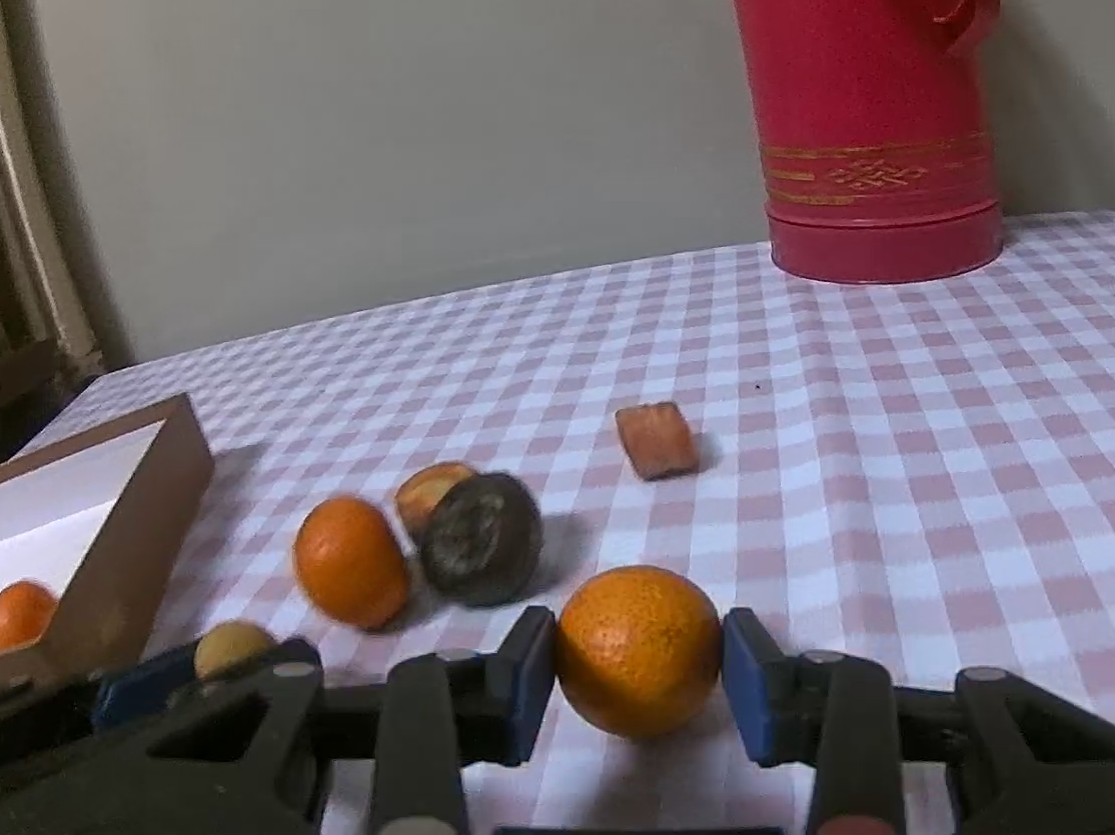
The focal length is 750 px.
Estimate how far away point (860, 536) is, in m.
0.210
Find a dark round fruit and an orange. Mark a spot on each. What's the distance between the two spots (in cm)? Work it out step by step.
Dark round fruit: at (482, 538), depth ≈ 21.2 cm
Orange: at (638, 633), depth ≈ 12.8 cm
Gap in the image plane ≈ 4.5 cm
Depth gap = 21.2 - 12.8 = 8.4 cm
Distance = sqrt(gap in the image plane^2 + depth gap^2) = sqrt(4.5^2 + 8.4^2) = 9.5 cm
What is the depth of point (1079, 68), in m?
0.421
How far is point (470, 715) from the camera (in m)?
0.093
